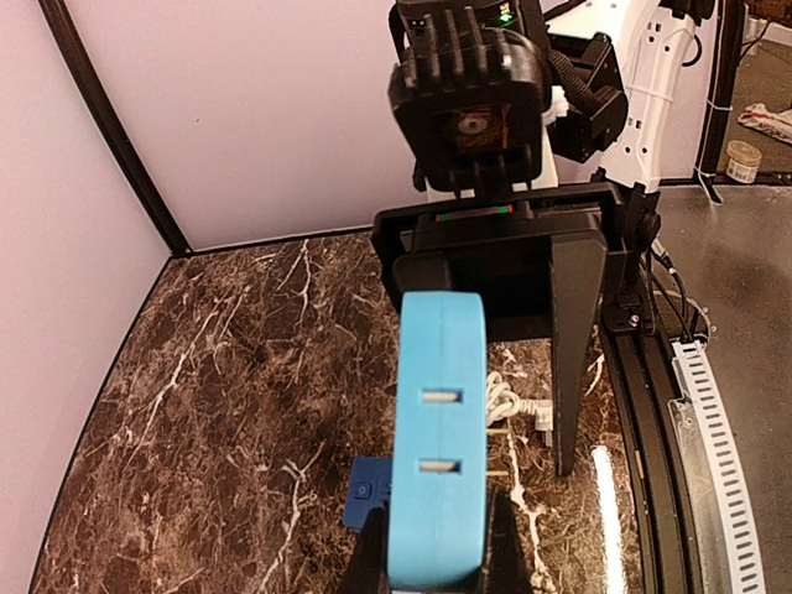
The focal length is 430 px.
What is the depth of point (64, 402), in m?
0.505
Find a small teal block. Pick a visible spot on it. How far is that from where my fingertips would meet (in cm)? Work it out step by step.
Where the fingertips would meet: pixel (396, 523), depth ≈ 9.2 cm
Small teal block: pixel (436, 532), depth ≈ 6.4 cm
Ahead = object depth - fingertip depth = 6.4 - 9.2 = -2.8 cm
Right of the fingertips ≈ 0.6 cm
Down from the fingertips ≈ -1.5 cm
Total distance = √(ahead² + right² + down²) = √((-2.8)² + 0.6² + (-1.5)²) = 3.2 cm
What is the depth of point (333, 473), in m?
0.409
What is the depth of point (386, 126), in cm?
62.2
